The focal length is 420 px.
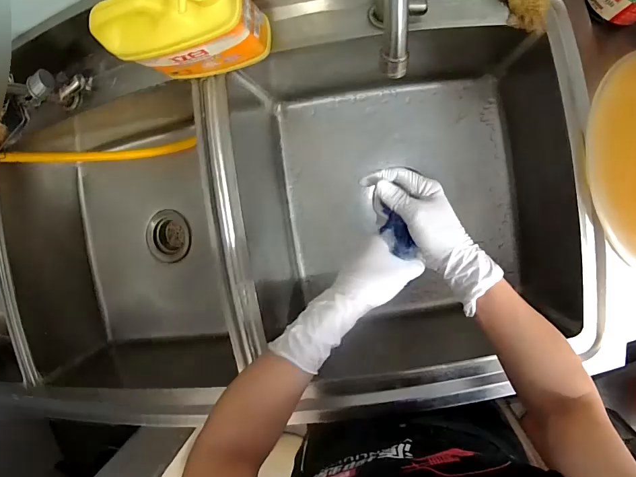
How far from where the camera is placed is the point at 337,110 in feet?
2.542

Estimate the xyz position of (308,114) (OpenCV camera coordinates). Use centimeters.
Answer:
(-2.3, -23.8, 77.5)

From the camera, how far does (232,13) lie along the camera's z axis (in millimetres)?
346

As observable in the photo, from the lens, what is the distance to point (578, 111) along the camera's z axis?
45.7 cm

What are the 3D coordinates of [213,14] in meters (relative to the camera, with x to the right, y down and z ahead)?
(-0.104, -0.207, 0.338)

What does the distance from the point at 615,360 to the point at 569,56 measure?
45.3 cm

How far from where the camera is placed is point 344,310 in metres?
0.392

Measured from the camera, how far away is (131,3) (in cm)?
31.5

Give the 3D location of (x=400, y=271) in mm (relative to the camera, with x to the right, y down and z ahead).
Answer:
(86, 34, 426)

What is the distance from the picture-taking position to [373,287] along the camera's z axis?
0.411 m

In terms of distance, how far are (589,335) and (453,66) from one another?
1.706 feet

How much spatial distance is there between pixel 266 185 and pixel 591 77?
574mm

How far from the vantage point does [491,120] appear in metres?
0.730

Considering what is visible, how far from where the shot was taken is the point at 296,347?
0.384m

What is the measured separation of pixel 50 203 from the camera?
2.518 feet
